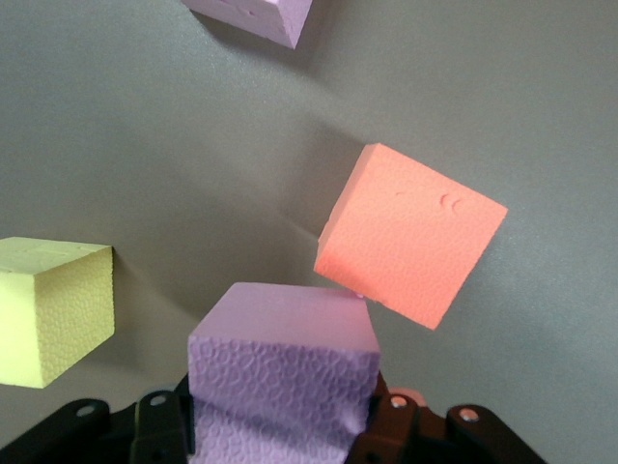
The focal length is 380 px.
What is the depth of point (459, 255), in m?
0.152
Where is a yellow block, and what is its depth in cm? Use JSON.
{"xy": [50, 309], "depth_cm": 18.4}
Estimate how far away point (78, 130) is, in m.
0.217
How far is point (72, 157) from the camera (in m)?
0.220
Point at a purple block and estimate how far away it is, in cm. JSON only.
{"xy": [282, 372], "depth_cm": 12.2}
